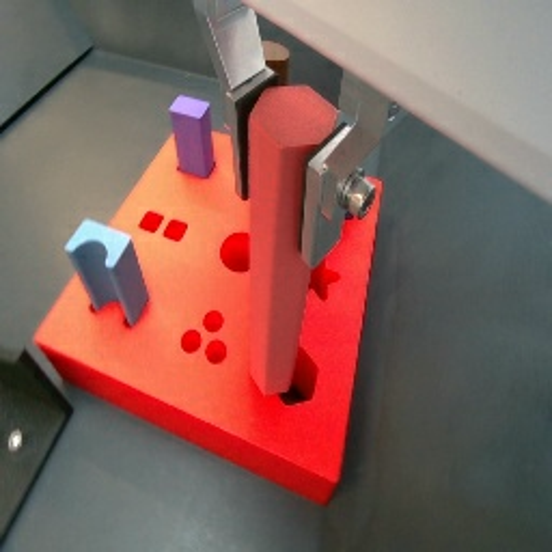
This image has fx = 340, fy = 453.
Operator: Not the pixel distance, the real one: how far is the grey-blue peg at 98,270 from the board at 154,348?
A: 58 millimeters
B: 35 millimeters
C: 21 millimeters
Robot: A
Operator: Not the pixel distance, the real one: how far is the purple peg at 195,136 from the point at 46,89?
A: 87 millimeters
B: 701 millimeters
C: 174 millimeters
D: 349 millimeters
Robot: D
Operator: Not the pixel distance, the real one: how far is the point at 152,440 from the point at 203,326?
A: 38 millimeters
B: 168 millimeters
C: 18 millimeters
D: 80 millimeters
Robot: D
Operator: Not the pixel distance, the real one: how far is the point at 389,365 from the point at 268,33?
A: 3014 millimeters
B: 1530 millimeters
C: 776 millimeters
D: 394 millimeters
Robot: D
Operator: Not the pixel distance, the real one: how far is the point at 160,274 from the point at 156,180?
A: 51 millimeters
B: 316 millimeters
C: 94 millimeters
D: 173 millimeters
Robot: C
